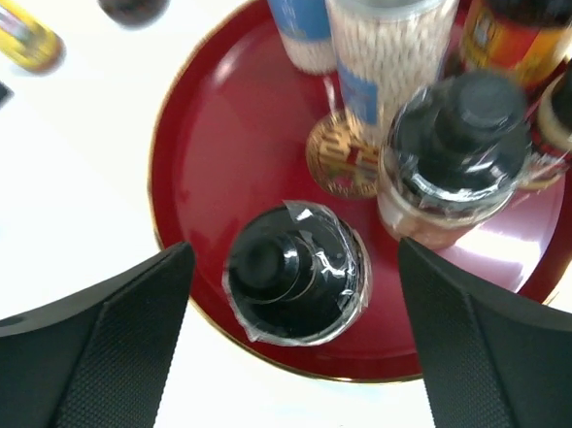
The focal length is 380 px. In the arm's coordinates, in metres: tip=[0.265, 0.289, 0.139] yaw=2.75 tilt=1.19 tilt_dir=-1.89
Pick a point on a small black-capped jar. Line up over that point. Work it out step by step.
Small black-capped jar: at (298, 265)
Spot straight below the gripper: (294, 247)
Error right in the picture ≈ 0.008 m
Error up in the picture ≈ -0.011 m
Picture right, in the arm's axes = (cos(yaw), sin(yaw)) = (cos(2.75), sin(2.75)) = (-0.924, 0.382)
Picture up, in the arm's axes = (-sin(yaw), cos(yaw)) = (-0.382, -0.924)
Move = error right × picture right + error up × picture up = 0.008 × (-0.924, 0.382) + (-0.011) × (-0.382, -0.924) = (-0.003, 0.013) m
New position = tip + move = (0.265, 0.289) + (-0.003, 0.013) = (0.262, 0.302) m
Distance to move = √((-0.003)² + 0.013²) = 0.013 m
Already lined up (within 0.02 m)? 0.013 < 0.02, so yes
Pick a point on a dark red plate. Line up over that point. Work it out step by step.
Dark red plate: at (240, 115)
Spot straight below the gripper: (294, 247)
Error right in the picture ≈ -0.069 m
Error up in the picture ≈ 0.131 m
Picture right, in the arm's axes = (cos(yaw), sin(yaw)) = (cos(2.75), sin(2.75)) = (-0.924, 0.382)
Picture up, in the arm's axes = (-sin(yaw), cos(yaw)) = (-0.382, -0.924)
Move = error right × picture right + error up × picture up = -0.069 × (-0.924, 0.382) + 0.131 × (-0.382, -0.924) = (0.014, -0.147) m
New position = tip + move = (0.265, 0.289) + (0.014, -0.147) = (0.279, 0.142) m
Distance to move = √(0.014² + (-0.147)²) = 0.148 m
Already lined up (within 0.02 m)? 0.148 ≥ 0.02, so no
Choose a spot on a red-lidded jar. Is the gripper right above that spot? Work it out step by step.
Red-lidded jar: at (531, 8)
Spot straight below the gripper: (294, 247)
Error right in the picture ≈ 0.105 m
Error up in the picture ≈ 0.101 m
Picture right, in the arm's axes = (cos(yaw), sin(yaw)) = (cos(2.75), sin(2.75)) = (-0.924, 0.382)
Picture up, in the arm's axes = (-sin(yaw), cos(yaw)) = (-0.382, -0.924)
Move = error right × picture right + error up × picture up = 0.105 × (-0.924, 0.382) + 0.101 × (-0.382, -0.924) = (-0.136, -0.053) m
New position = tip + move = (0.265, 0.289) + (-0.136, -0.053) = (0.129, 0.236) m
Distance to move = √((-0.136)² + (-0.053)²) = 0.146 m
Lined up (within 0.02 m)? 0.146 ≥ 0.02, so no
